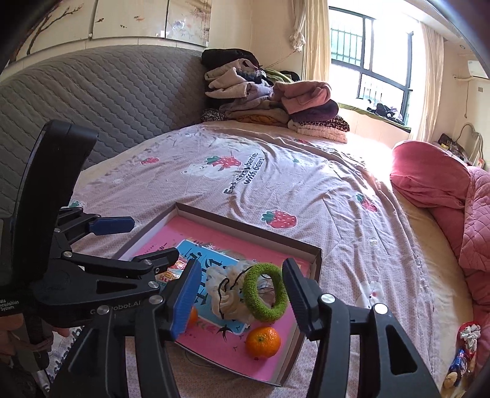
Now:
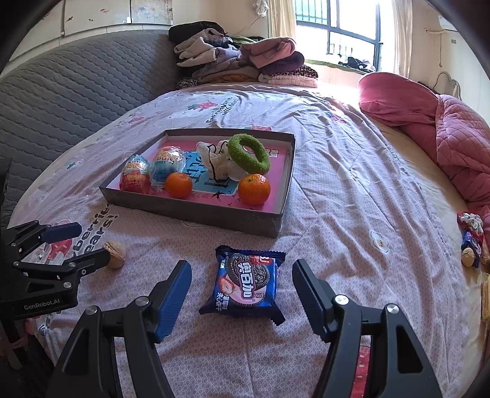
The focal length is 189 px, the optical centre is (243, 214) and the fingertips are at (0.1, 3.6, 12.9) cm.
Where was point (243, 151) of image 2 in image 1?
[259, 299]
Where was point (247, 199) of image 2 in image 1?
[253, 355]
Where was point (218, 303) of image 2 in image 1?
out of view
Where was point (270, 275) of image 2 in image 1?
out of view
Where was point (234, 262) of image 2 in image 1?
out of view
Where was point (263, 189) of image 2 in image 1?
[272, 352]
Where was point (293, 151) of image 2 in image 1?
[316, 269]
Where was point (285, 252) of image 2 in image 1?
out of view
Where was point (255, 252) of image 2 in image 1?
out of view
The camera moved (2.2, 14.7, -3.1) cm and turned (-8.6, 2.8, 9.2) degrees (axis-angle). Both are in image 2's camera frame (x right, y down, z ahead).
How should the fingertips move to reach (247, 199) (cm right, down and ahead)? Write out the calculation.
Match in image 1: (253, 355)
Lens distortion: too large to triangulate
Depth by eye ≈ 22.6 cm
Right of the camera = (x - centre x) * depth / focal length = (247 - 243) * 22.6 / 189 = 0.5 cm
Down from the camera = (y - centre y) * depth / focal length = (199 - 214) * 22.6 / 189 = -1.8 cm
From the fingertips = (right, down, depth) - fingertips = (0.5, -1.8, 22.6) - (0.1, 3.6, 12.9) = (0.4, -5.4, 9.7) cm
Between the fingers? no
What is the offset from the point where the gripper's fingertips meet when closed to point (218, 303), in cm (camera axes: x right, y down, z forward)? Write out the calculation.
Match in image 1: out of view, so can't triangulate
Depth by eye ≈ 13.4 cm
Right of the camera ≈ -1.9 cm
Down from the camera ≈ 6.9 cm
From the fingertips = (right, down, depth) - fingertips = (-1.9, 6.9, 13.4) - (0.1, 3.6, 12.9) = (-2.0, 3.3, 0.5) cm
Between the fingers? no
